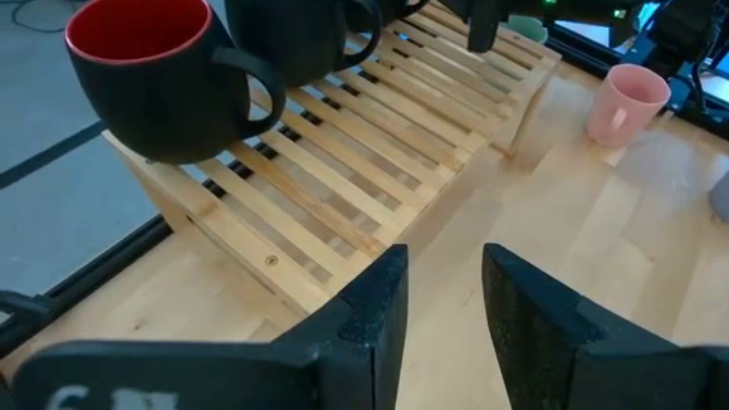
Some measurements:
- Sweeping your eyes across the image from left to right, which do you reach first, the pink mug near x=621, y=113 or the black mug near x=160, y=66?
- The black mug
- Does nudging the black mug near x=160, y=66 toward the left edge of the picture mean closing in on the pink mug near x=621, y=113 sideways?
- No
